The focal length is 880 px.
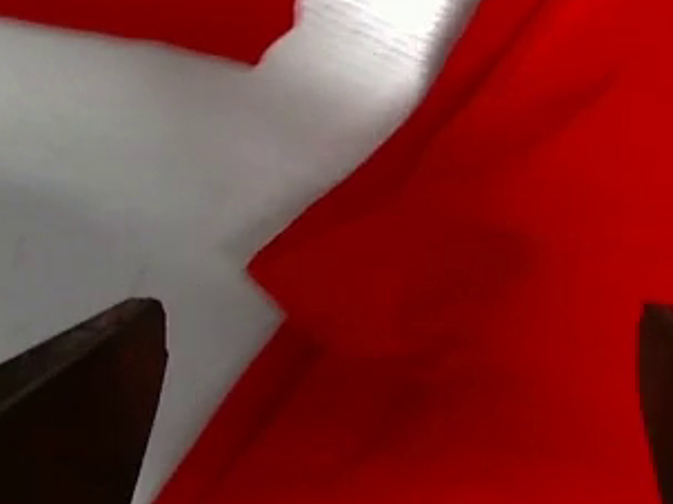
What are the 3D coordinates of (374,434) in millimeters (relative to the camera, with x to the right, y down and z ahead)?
(9, 43, 210)

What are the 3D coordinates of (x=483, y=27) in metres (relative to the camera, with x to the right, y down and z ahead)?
(0.031, -0.047, 0.181)

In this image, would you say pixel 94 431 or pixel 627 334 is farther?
pixel 627 334

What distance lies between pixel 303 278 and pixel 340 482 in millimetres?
54

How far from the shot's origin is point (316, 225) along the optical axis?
0.192m

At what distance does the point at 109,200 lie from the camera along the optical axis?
19.0 centimetres

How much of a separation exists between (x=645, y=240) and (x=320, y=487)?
0.319 ft

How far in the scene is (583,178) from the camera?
0.636 feet

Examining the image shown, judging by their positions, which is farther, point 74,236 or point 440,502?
point 440,502

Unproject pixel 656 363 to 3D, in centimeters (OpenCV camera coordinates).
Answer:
(5.0, 1.7, 13.2)

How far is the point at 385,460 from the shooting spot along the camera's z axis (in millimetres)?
213

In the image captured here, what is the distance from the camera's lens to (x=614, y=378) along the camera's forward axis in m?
0.211

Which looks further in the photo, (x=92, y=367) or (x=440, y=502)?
(x=440, y=502)

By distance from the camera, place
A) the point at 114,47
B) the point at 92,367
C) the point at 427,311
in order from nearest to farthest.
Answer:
the point at 92,367, the point at 114,47, the point at 427,311

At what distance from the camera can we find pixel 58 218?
19.1cm

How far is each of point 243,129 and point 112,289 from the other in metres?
0.046

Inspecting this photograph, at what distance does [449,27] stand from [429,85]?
0.043 ft

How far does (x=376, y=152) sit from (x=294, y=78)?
0.077 feet

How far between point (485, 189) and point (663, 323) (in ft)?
0.227

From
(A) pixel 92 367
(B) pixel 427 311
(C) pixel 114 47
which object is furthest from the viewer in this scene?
(B) pixel 427 311

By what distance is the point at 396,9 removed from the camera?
0.601 feet

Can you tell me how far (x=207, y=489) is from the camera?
0.211 meters

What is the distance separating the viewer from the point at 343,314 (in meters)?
0.200
